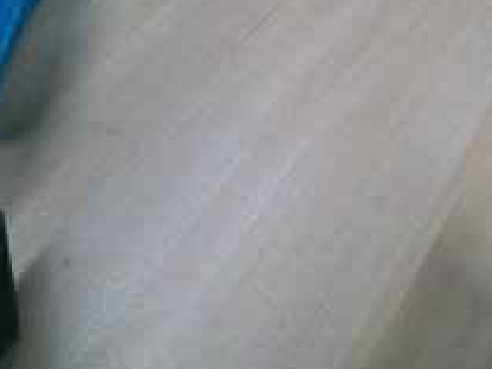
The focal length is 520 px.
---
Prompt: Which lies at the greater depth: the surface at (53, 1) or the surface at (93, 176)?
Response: The surface at (53, 1).

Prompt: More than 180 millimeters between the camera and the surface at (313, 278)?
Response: No.

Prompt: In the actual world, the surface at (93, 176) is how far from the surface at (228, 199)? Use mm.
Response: 30 millimeters.

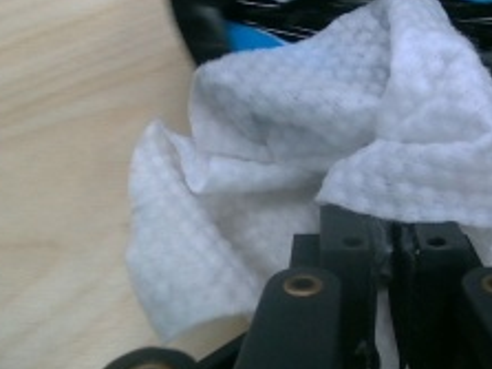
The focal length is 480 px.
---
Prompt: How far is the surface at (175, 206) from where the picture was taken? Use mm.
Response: 84 millimeters.

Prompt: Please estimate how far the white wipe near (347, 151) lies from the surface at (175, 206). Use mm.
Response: 30 millimeters.

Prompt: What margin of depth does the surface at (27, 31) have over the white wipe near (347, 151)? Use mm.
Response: 54 millimeters.

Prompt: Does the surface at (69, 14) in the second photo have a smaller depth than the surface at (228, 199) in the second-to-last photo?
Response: No.

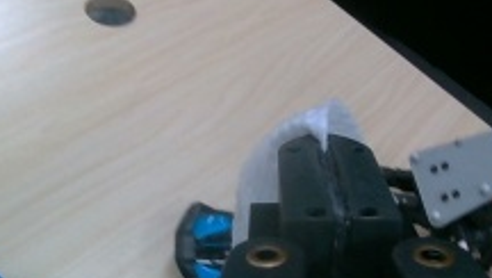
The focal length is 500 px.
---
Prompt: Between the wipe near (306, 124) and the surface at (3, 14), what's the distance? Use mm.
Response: 425 millimeters.

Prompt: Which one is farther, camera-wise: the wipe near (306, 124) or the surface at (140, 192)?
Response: The surface at (140, 192).

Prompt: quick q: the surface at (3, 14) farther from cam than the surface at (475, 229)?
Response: Yes.

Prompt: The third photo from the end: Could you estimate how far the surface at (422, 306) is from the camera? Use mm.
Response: 103 millimeters.

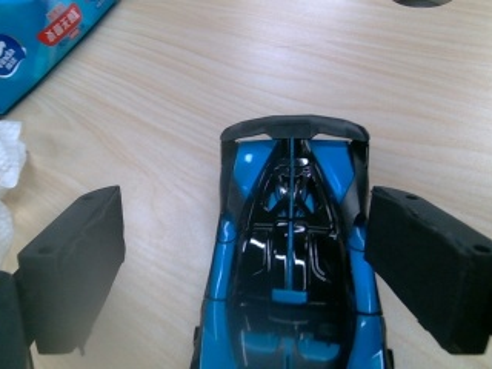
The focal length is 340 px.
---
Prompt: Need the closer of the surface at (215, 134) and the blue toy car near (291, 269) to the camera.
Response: The blue toy car near (291, 269).

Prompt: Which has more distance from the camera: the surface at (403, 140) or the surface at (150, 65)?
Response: The surface at (150, 65).

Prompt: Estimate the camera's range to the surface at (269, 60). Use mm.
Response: 247 millimeters.

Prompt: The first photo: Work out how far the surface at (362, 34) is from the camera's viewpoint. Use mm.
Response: 135 millimeters.

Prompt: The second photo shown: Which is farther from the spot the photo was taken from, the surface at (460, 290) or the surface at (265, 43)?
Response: The surface at (265, 43).

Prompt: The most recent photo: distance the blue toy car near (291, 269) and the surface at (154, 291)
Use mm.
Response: 68 millimeters.

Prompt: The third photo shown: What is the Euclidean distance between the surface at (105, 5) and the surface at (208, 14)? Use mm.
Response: 106 millimeters.

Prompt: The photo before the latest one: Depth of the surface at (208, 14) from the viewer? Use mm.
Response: 542 millimeters.

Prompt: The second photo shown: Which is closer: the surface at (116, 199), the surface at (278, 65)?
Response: The surface at (278, 65).

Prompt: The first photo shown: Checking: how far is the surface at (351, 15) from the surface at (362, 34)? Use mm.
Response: 7 millimeters.

